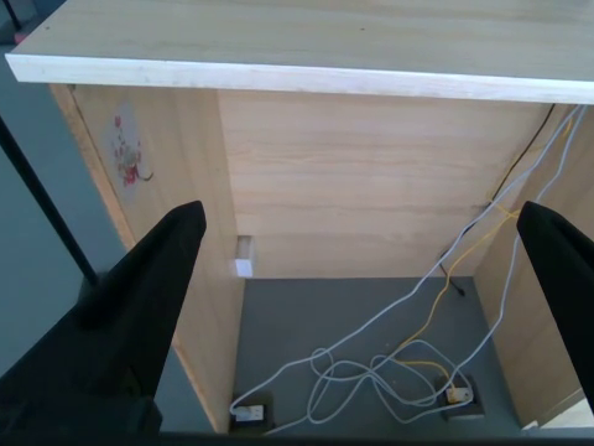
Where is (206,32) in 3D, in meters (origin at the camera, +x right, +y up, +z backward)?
(-0.064, 0.135, -0.303)

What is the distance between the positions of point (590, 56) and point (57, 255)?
4.983 feet

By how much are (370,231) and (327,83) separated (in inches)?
36.57

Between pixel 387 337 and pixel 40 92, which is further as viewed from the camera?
pixel 40 92

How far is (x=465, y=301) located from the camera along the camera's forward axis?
1.268m

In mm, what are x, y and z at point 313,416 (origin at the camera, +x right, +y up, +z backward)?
(46, -512, -1076)

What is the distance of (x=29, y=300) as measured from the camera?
1.318 meters

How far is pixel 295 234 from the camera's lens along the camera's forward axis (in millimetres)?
1177

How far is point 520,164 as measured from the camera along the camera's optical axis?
97.4 centimetres

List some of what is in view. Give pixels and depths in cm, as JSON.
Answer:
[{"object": "bench", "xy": [309, 50], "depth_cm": 28.5}]

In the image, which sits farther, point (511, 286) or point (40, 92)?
point (40, 92)

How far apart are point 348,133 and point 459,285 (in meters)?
0.694

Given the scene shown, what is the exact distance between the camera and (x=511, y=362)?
1.097 meters

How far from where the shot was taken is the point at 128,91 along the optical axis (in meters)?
0.415

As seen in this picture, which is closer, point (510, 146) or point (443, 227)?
point (510, 146)

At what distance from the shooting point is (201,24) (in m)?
0.315

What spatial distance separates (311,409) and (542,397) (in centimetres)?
58.7

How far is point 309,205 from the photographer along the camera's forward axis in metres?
1.093
